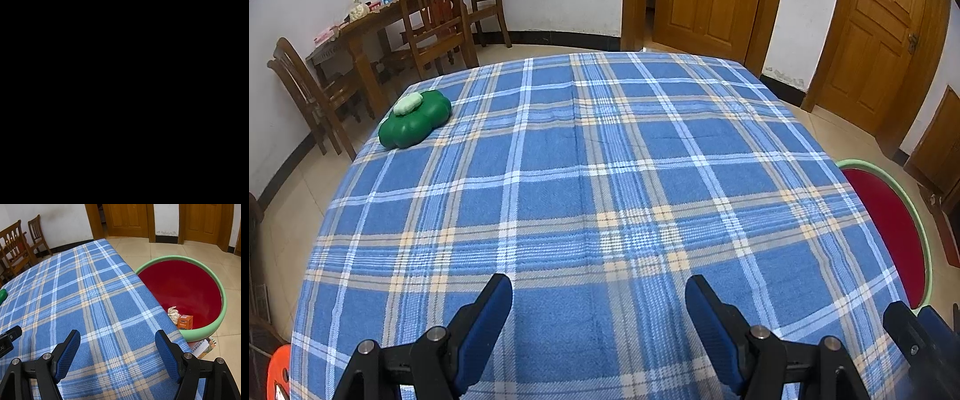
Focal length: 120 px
What distance separates the small orange box at (185, 322) from the camera in inches?

14.2

How much distance separates the camera from the crumpled paper wad at (173, 312) in inches?

16.4

What's the camera's distance to the spot at (82, 223) in inches?

61.6

what depth is the spot at (149, 235) at
(Unit: inches)

62.4

Less than 30 inches from the camera: is that where the spot at (153, 230) is? Write 1 for yes and 0 for no.

0

The spot at (87, 364) closer than 2.4 inches to the lens? Write 1 for yes and 0 for no.

0

